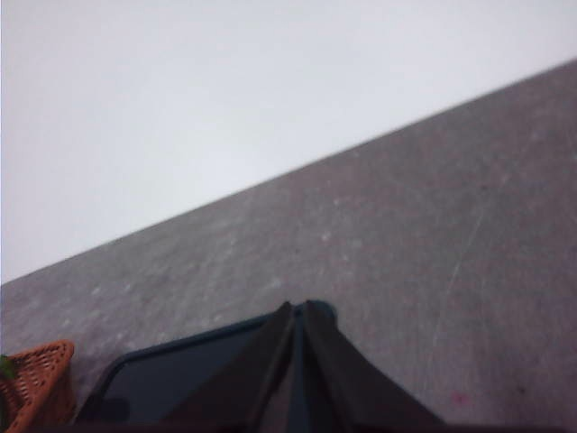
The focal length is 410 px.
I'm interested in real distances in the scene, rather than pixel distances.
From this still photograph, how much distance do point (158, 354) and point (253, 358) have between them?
38.9 centimetres

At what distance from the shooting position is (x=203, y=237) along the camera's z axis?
670 millimetres

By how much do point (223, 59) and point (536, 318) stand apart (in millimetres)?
595

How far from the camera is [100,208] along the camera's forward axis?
83.8 cm

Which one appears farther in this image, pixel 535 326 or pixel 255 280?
pixel 255 280

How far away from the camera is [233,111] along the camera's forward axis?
72.4cm

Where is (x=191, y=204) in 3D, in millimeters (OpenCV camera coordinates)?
(-210, -22, 818)

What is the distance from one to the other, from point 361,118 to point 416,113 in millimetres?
93

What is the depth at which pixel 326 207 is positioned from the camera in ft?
1.89

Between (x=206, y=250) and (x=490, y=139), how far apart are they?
429 mm

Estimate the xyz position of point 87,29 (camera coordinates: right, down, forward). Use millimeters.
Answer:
(-347, -309, 680)

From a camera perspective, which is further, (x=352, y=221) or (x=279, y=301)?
(x=352, y=221)

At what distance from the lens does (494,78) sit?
0.67 meters

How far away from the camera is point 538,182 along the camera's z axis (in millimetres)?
418

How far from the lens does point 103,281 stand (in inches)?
27.34

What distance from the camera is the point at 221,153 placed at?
763mm

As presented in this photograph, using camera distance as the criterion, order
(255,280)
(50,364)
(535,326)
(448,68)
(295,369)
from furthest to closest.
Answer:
(448,68), (255,280), (50,364), (535,326), (295,369)
